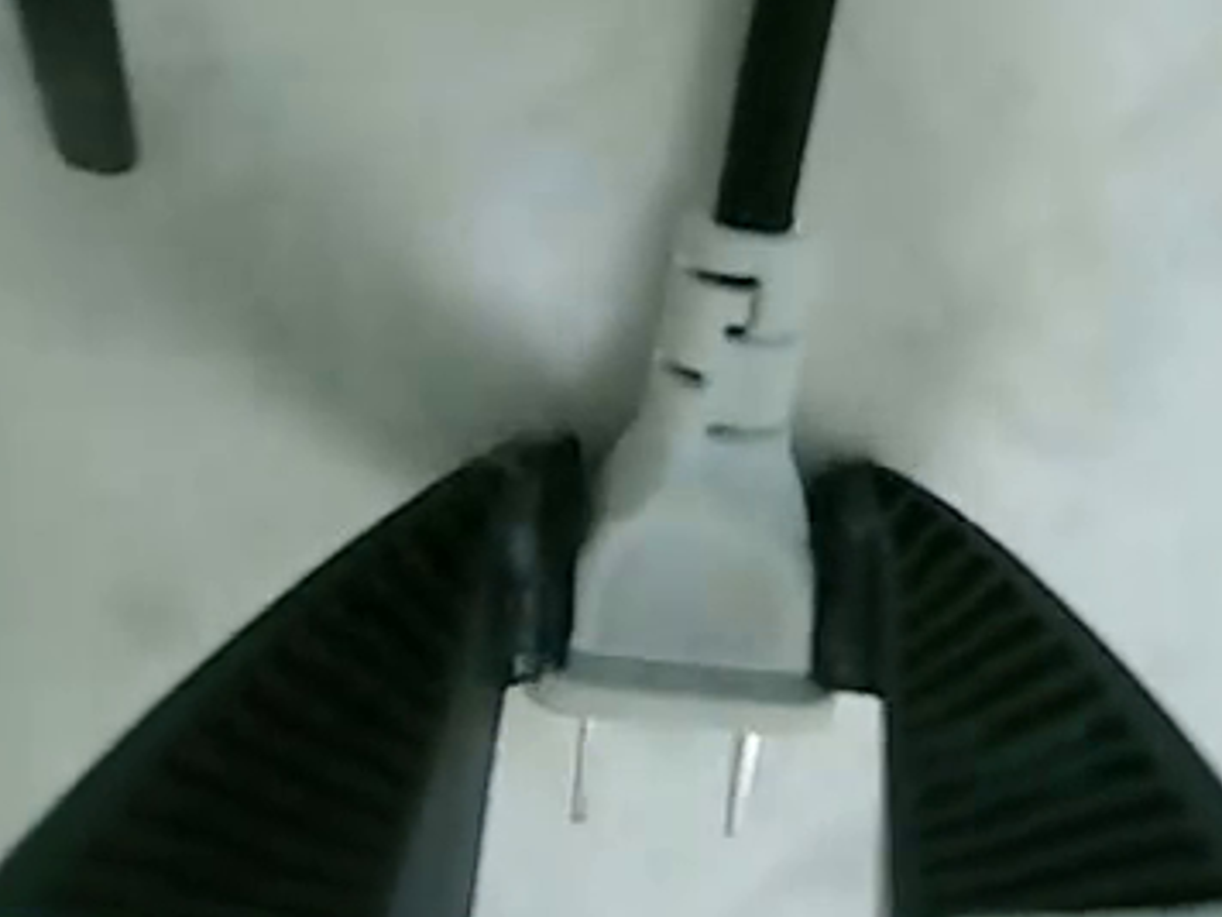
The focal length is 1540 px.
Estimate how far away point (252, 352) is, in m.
0.13
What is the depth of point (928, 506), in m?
0.12
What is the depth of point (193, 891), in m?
0.09
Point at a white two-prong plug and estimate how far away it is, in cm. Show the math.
Location: (698, 568)
Opposite edges: (679, 722), (713, 222)
Size in the image = √((713 - 679)² + (722 - 222)²) = 501 px
Actual size ≈ 4.2 cm
Depth = focal length × actual size / size in the image = 1540 × 4.2 / 501 = 12.9 cm
